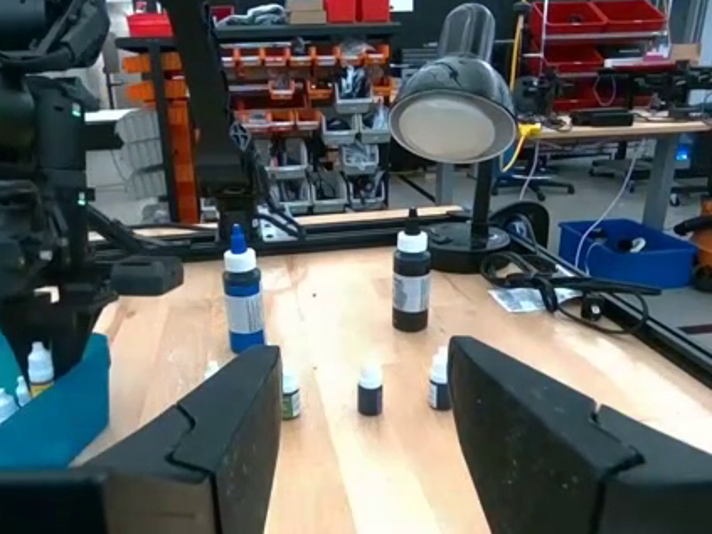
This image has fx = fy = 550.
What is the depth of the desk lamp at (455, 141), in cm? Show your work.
Actual span ≈ 10.8 cm
Edge pixels: (412, 151), (515, 128)
Apparent span = √((515 - 412)² + (151 - 128)²) = 106 px
Distance = focal length · actual span / apparent span = 550 · 10.8 / 106 = 56.0 cm
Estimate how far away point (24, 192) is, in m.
0.322
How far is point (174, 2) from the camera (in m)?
0.563
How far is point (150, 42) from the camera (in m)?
2.373
